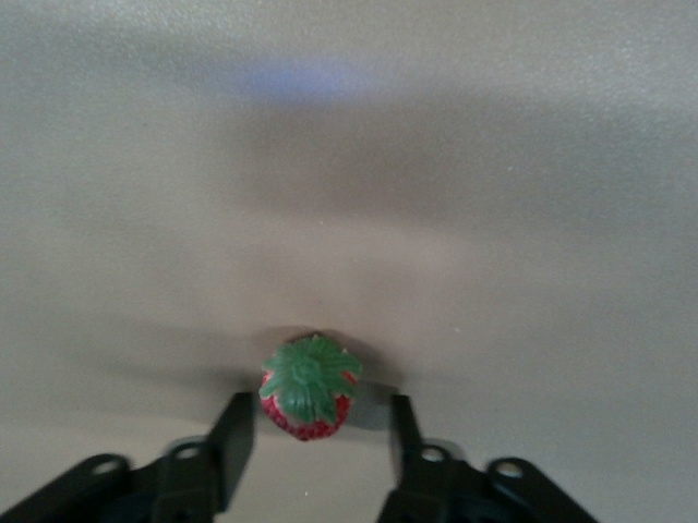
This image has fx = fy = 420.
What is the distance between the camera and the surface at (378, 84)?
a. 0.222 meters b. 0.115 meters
b
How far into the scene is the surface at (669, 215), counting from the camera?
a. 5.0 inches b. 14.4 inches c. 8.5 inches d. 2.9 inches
a
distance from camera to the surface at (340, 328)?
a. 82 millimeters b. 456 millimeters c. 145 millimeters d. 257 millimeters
c
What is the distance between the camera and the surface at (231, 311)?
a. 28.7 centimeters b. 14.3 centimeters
b
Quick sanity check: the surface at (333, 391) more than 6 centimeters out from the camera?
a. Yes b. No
a
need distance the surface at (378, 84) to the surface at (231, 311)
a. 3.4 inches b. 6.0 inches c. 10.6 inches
a
